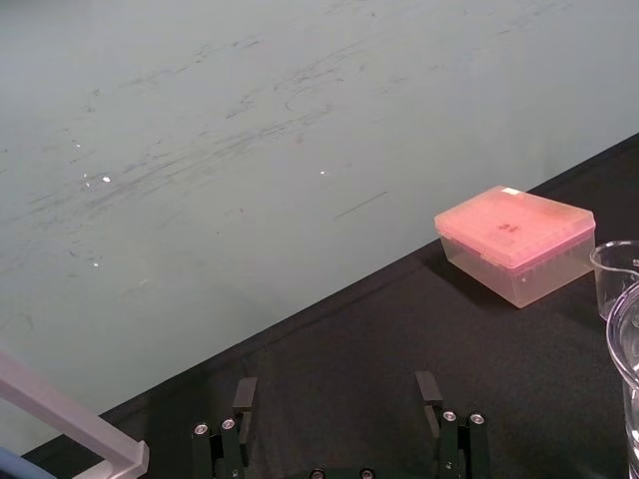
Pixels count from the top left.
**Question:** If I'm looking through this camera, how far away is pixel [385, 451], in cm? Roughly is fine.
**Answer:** Roughly 27 cm.

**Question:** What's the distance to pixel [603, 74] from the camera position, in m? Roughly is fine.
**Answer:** Roughly 0.75 m.

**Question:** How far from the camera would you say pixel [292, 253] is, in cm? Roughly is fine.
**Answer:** Roughly 72 cm.

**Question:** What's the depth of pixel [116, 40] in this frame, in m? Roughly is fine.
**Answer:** Roughly 0.55 m.

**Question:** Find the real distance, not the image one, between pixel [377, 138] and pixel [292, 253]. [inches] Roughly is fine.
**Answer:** Roughly 10 in.

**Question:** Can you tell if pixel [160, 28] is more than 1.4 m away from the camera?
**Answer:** Nope.

